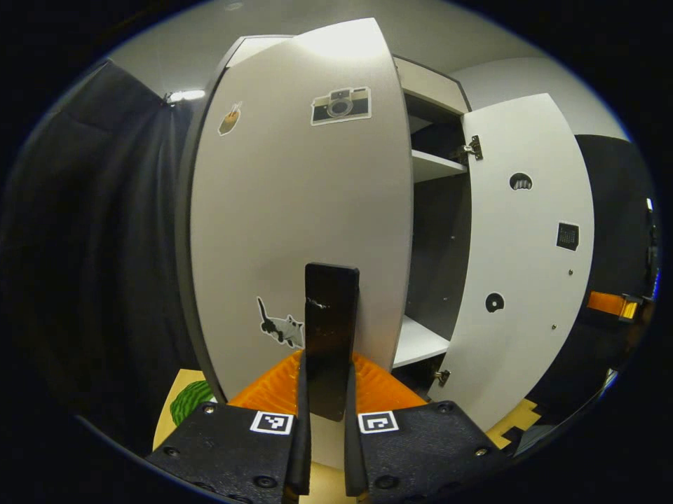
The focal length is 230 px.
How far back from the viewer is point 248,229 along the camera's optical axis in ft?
0.56

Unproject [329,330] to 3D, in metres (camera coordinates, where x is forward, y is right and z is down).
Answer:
(0.121, -0.004, 0.051)

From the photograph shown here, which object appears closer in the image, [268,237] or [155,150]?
[268,237]

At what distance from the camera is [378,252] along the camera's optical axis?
130mm

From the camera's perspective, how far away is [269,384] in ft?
0.31

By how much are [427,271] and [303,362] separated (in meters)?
0.46

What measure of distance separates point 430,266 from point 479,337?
228mm

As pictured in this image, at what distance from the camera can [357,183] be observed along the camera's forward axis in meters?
0.13

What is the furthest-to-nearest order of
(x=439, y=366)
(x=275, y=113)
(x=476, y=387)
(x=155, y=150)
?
(x=155, y=150) > (x=439, y=366) > (x=476, y=387) > (x=275, y=113)

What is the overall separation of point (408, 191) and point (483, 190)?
1.076 feet

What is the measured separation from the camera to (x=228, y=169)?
0.18 m

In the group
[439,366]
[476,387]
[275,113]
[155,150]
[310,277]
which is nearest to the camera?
[310,277]

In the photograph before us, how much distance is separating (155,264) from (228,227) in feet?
2.23

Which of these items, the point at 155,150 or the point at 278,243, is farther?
the point at 155,150

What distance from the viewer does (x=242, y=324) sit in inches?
7.57

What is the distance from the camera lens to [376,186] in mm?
127

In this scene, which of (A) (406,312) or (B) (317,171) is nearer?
(B) (317,171)

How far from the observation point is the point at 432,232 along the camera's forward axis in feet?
1.63

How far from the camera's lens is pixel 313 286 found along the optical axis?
0.12 metres

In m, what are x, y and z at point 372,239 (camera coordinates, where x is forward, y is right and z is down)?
(0.131, 0.021, -0.008)

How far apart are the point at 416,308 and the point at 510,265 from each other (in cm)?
31.3

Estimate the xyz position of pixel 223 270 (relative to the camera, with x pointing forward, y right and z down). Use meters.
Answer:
(0.192, -0.107, 0.020)

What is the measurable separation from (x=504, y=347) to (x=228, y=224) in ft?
1.50
